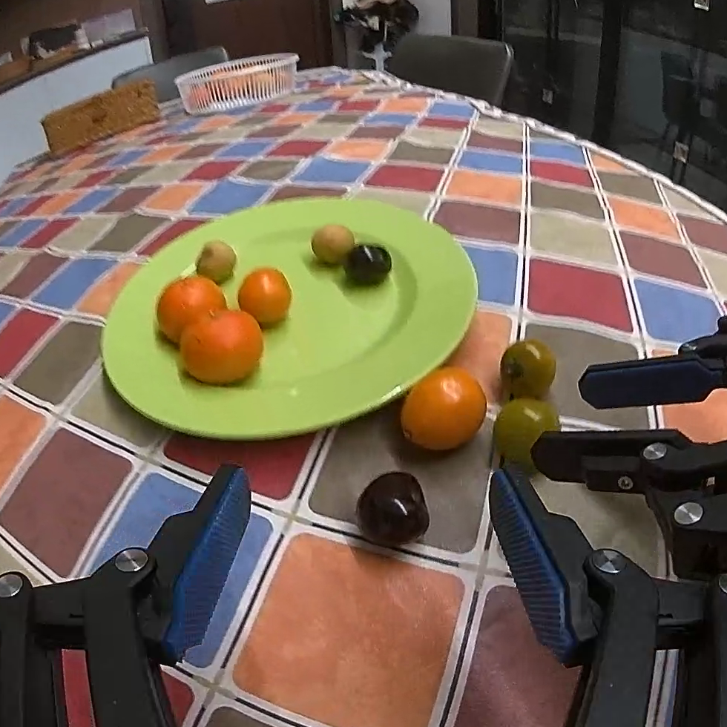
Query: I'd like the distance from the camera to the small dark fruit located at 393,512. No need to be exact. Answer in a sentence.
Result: Its depth is about 15 cm.
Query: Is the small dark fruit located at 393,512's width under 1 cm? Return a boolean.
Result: false
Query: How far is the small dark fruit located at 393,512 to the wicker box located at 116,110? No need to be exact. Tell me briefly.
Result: Somewhere around 97 cm.
